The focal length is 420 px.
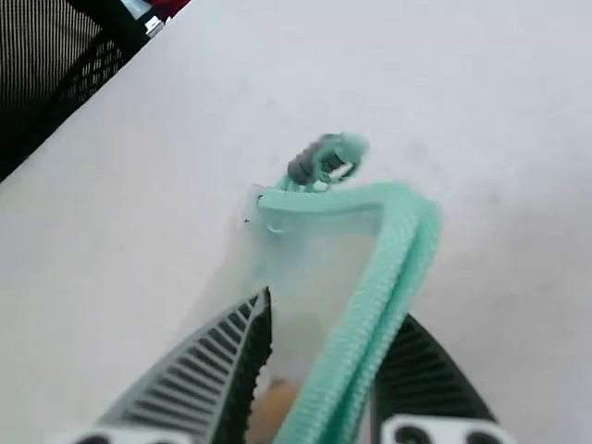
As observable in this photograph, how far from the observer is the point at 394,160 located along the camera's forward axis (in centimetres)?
22.1

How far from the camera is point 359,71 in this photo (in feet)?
0.838

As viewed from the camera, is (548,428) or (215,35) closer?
(548,428)

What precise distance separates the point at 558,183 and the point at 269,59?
0.191 metres

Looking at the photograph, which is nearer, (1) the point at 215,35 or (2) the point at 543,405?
(2) the point at 543,405

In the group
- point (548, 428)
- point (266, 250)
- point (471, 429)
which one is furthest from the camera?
point (266, 250)

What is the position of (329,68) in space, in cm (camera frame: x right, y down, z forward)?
(2.1, -9.8, 26.4)

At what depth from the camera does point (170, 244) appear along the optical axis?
24.1cm

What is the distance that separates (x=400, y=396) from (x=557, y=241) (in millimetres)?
131

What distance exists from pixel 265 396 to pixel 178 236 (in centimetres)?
10.8

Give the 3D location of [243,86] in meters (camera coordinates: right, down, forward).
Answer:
(-0.036, -0.092, 0.282)

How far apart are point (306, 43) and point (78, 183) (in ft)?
0.600

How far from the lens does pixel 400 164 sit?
0.219 meters

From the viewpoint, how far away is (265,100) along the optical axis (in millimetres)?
270

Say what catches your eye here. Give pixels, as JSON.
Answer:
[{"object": "slider", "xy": [319, 166]}]

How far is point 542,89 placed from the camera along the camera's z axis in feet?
0.698

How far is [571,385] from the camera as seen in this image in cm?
15.6

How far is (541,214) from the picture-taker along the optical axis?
0.186m
